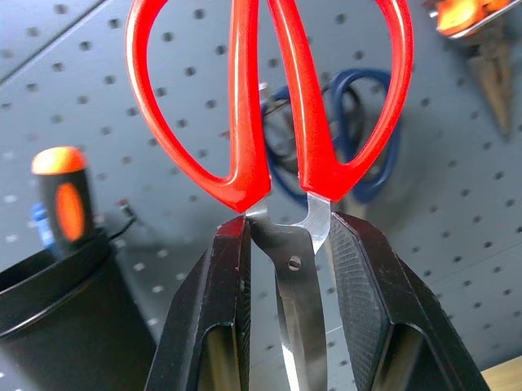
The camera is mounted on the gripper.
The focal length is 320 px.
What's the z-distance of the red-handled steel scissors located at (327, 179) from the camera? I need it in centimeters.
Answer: Maybe 9.8 centimeters.
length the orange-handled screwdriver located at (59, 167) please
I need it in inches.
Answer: 2.3 inches or so.
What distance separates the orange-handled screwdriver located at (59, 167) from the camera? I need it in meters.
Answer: Depth: 0.183 meters.
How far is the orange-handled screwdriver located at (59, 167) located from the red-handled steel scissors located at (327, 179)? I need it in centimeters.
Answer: Best guess: 16.1 centimeters.
